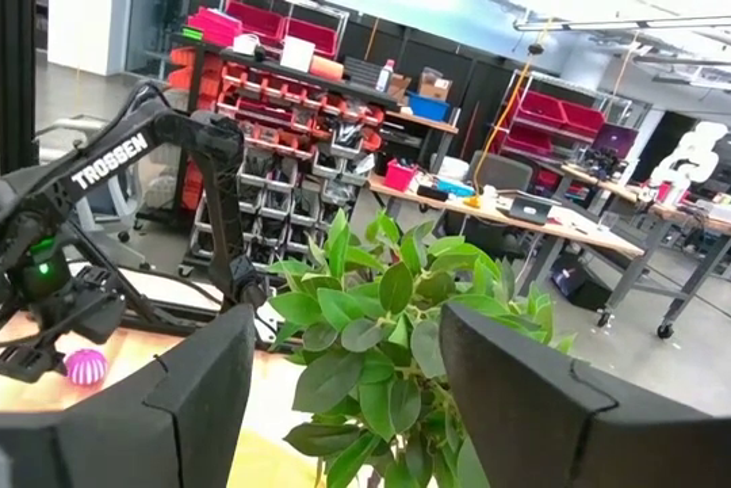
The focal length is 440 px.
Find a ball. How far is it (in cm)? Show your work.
Pixel: (87, 363)
Edge pixels: (84, 350), (90, 383)
Size in pixels = √((90 − 84)² + (383 − 350)²) = 34 px
Actual size ≈ 4.8 cm
Depth = focal length × actual size / size in pixels = 440 × 4.8 / 34 = 62.1 cm
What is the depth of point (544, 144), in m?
4.724
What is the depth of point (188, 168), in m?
2.728
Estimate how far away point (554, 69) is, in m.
4.786
